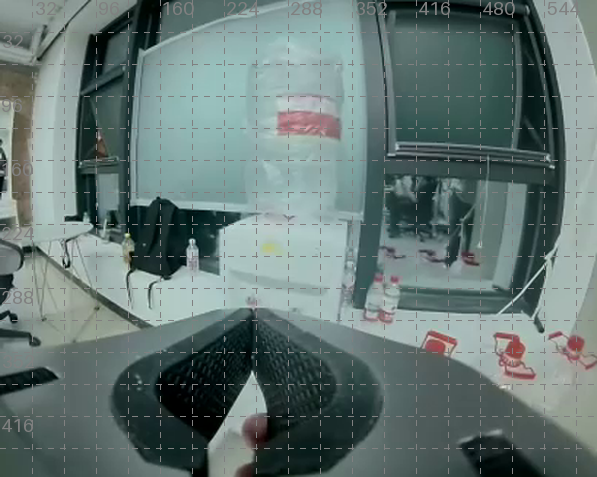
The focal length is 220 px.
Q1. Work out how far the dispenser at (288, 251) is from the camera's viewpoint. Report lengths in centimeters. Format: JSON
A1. {"estimate_cm": 48.6}

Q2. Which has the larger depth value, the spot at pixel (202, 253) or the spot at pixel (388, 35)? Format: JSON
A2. {"estimate": "spot at pixel (202, 253)"}

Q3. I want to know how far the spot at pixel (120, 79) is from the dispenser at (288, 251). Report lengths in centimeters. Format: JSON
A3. {"estimate_cm": 205.7}

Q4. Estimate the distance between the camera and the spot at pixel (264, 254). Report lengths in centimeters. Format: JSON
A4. {"estimate_cm": 50.0}

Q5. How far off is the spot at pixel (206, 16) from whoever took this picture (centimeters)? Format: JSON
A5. {"estimate_cm": 95.1}

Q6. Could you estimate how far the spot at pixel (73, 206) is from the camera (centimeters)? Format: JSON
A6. {"estimate_cm": 151.2}

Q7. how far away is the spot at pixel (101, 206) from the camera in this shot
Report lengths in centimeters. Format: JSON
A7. {"estimate_cm": 164.0}

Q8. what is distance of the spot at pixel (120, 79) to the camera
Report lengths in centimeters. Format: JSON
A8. {"estimate_cm": 115.3}

